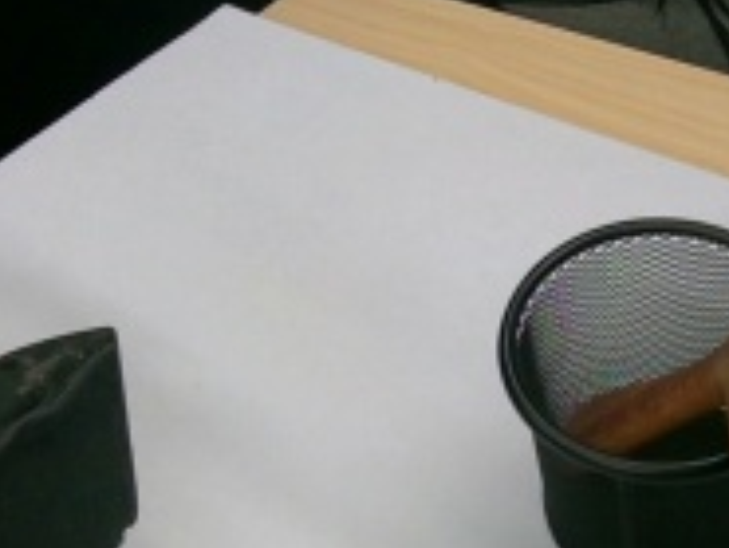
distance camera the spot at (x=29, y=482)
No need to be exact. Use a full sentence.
Relative to the camera, the spot at (x=29, y=482) sits at a depth of 0.07 m.
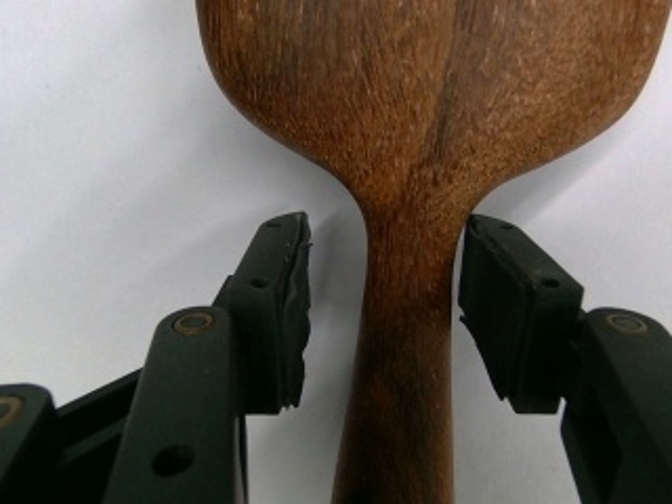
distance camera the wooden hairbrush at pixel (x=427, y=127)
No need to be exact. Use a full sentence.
Relative to the camera, the wooden hairbrush at pixel (x=427, y=127) sits at a depth of 0.07 m.
